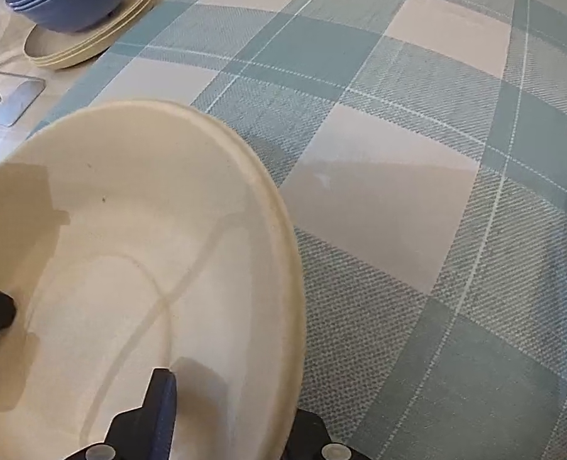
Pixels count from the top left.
### What's the depth of pixel [45, 154] in this frame? In millimetres, please.
159 millimetres.

### What's the depth of pixel [148, 271] in this frame? In millimetres, please.
153 millimetres.

### What's the depth of pixel [149, 237] in this frame? In millimetres, please.
156 millimetres.

